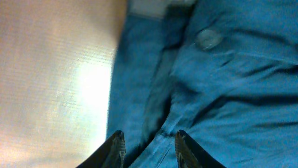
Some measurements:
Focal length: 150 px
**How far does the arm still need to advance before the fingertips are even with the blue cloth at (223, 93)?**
0.064 m.

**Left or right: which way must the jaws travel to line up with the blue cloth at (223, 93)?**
Right.

